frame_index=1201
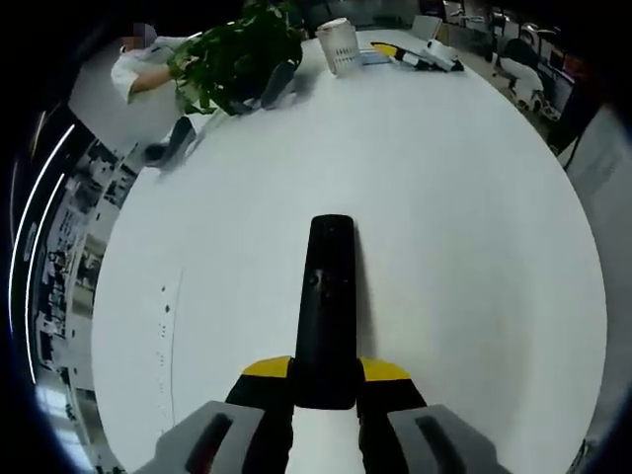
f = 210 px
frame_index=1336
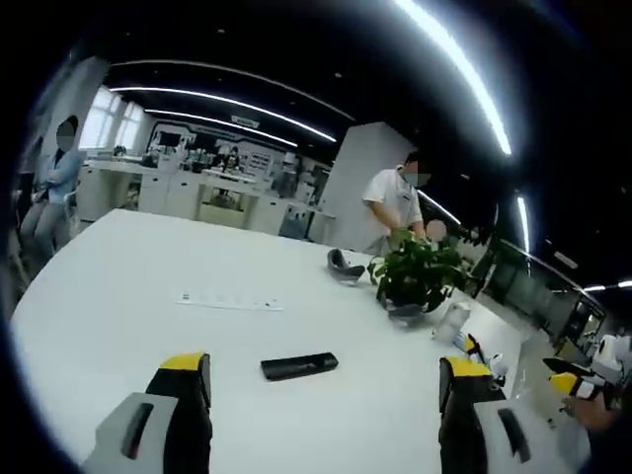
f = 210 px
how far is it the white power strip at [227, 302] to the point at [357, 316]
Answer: 36.2 centimetres.
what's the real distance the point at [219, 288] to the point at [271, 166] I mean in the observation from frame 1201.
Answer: 16.7 centimetres.
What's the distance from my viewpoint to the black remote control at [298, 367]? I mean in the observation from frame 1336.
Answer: 33.1 centimetres.
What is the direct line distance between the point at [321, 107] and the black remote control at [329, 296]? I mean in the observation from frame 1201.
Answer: 32.0 centimetres.
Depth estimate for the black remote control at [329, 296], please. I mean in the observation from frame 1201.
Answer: 12.8 centimetres.
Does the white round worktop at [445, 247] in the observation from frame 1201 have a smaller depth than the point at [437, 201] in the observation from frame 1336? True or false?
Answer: True.
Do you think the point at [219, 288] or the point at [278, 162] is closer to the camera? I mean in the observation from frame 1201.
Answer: The point at [219, 288].
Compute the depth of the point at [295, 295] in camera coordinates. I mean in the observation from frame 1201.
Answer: 17.8 centimetres.
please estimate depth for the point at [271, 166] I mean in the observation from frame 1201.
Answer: 25.4 centimetres.
